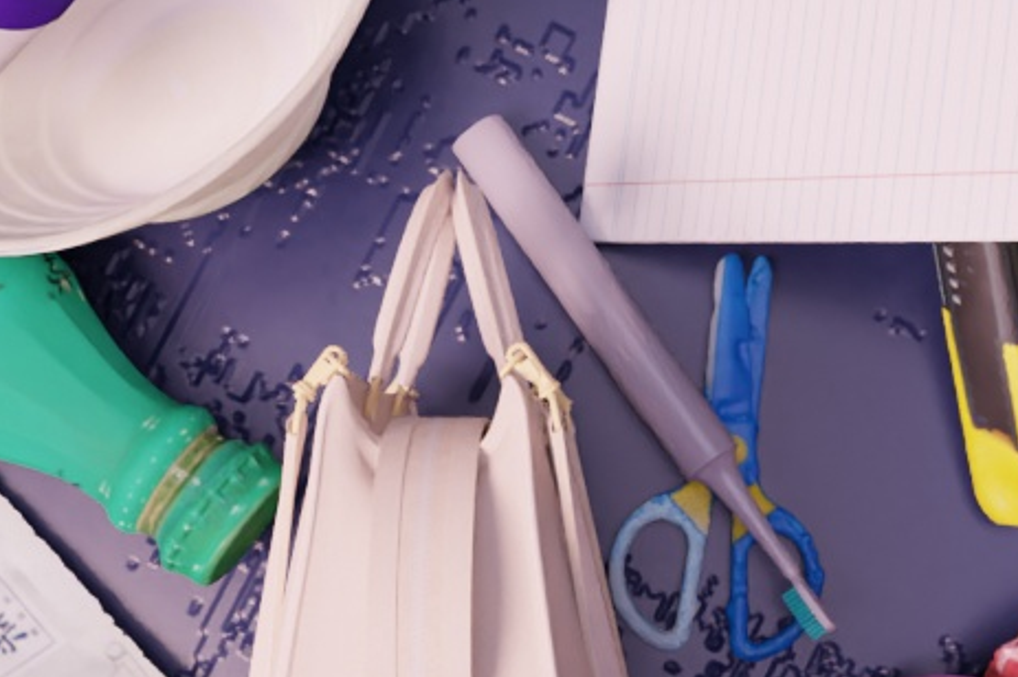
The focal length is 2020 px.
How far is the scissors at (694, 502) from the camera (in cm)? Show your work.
Edge pixels: (719, 262), (788, 651)
Real span across the line of sight ≈ 12.2 cm
Apparent span = √((788 − 719)² + (651 − 262)²) = 395 px
Depth = focal length × real span / apparent span = 2020 × 12.2 / 395 = 62.4 cm
